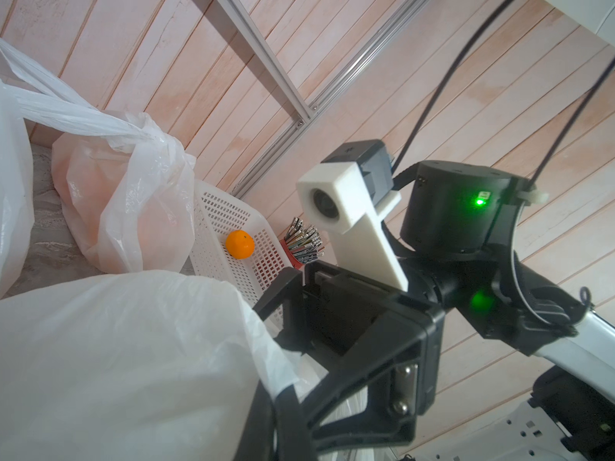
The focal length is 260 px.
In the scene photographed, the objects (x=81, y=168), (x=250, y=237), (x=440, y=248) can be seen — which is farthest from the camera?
(x=250, y=237)

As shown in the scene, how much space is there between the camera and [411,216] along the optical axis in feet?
0.646

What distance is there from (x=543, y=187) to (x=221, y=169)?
2.664 ft

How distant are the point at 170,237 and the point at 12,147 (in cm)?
19.3

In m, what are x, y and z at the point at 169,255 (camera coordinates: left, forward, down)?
(0.190, 0.334, 0.032)

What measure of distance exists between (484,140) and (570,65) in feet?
0.699

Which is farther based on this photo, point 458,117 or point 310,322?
point 458,117

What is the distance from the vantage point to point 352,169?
13.6 centimetres

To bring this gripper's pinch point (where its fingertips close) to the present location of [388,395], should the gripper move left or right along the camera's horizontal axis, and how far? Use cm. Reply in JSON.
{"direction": "right", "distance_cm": 5.0}

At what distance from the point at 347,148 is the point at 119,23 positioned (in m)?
0.456

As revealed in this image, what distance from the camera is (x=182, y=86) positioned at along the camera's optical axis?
512 millimetres

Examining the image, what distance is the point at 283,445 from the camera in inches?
2.41

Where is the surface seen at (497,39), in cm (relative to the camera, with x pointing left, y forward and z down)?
(-46.5, 70.9, -44.3)

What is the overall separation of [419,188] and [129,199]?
29.4 cm

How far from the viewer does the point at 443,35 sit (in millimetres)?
741

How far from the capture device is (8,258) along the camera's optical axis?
15.9 centimetres

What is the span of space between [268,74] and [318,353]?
2.100 ft

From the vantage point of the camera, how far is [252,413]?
0.070 metres

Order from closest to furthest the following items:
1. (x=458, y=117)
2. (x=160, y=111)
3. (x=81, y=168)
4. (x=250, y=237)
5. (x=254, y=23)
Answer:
(x=81, y=168)
(x=254, y=23)
(x=160, y=111)
(x=250, y=237)
(x=458, y=117)

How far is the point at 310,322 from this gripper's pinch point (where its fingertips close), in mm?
93

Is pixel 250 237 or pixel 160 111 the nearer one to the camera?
pixel 160 111

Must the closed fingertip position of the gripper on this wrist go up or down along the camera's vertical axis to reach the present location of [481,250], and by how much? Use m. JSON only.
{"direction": "up", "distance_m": 0.040}

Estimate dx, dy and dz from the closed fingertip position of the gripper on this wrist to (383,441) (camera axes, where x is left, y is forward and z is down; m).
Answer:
(-0.046, 0.031, 0.041)

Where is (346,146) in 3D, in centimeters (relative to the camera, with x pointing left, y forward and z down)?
(-2.4, 16.7, -4.9)

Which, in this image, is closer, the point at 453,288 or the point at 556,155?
the point at 453,288

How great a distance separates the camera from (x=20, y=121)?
0.539 ft

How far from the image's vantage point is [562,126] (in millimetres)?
665
